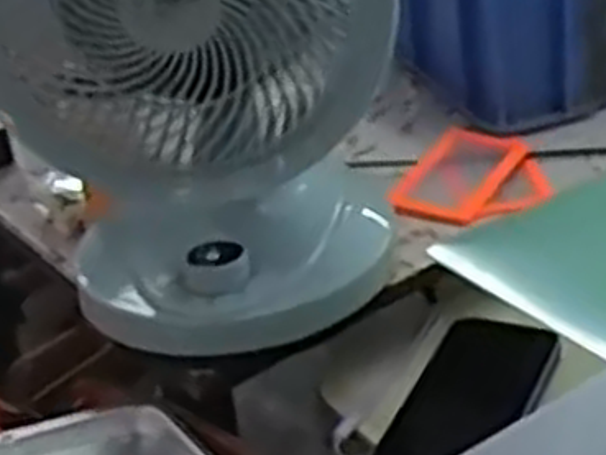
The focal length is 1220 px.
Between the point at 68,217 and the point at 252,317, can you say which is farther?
the point at 68,217

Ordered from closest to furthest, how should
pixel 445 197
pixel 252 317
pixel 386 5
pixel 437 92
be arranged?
pixel 386 5 < pixel 252 317 < pixel 445 197 < pixel 437 92

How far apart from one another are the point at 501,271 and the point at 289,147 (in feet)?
0.45

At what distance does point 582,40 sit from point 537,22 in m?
0.04

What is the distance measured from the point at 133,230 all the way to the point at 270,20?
189mm

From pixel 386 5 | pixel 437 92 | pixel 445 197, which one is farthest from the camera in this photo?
pixel 437 92

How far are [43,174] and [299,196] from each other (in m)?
0.25

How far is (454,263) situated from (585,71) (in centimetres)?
27.1

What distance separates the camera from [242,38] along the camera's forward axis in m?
0.62

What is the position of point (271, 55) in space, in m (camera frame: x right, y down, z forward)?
(-0.016, -0.090, 0.634)

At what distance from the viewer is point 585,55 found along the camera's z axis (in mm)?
862

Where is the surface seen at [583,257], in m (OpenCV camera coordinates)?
(0.158, 0.017, 0.683)

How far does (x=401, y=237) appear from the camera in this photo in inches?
29.45

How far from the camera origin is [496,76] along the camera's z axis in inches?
33.79

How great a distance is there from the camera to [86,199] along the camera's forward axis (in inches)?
32.62

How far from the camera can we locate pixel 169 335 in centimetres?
66.5

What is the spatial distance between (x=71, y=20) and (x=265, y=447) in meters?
0.55

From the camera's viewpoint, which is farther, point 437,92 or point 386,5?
point 437,92

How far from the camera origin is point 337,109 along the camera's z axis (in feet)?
2.06

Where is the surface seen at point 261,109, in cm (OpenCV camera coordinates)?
(-2.2, -6.3, 65.1)

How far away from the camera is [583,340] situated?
68.7cm

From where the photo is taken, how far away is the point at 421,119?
0.94 metres

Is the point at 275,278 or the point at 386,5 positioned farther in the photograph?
the point at 275,278
